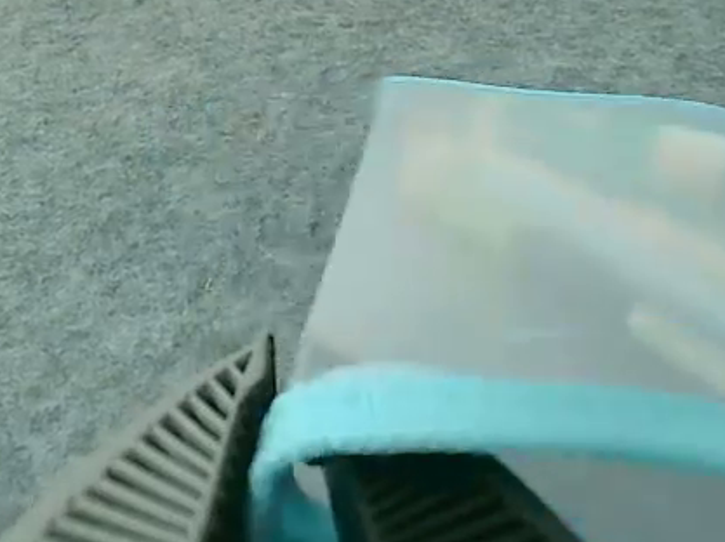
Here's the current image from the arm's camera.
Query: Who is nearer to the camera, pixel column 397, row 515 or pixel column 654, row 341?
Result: pixel column 397, row 515
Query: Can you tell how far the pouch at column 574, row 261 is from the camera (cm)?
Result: approximately 21.3 centimeters
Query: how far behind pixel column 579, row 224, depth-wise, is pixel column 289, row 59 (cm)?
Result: approximately 8.9 centimeters
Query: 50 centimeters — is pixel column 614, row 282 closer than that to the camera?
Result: yes
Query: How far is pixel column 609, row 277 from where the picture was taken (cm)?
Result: approximately 21.0 centimeters
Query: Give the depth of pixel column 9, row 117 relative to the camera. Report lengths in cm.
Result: approximately 30.6 centimeters
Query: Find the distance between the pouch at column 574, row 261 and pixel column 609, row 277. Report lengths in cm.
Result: approximately 1.0 centimeters
